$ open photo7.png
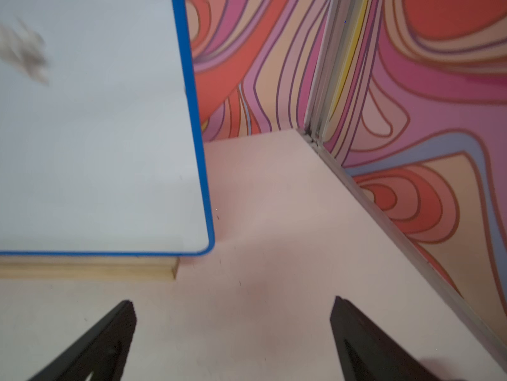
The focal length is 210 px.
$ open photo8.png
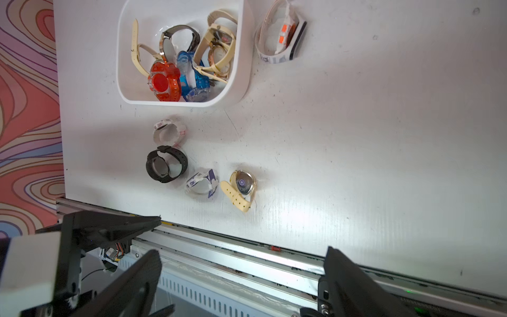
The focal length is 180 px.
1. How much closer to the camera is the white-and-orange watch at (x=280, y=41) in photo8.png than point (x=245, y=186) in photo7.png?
0.094 m
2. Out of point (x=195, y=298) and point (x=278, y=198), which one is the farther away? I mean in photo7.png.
Point (x=278, y=198)
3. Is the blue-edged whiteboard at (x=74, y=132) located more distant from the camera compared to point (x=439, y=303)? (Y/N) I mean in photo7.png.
N
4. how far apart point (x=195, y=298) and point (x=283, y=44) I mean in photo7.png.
Around 0.383 m
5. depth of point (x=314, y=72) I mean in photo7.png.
Around 0.405 m
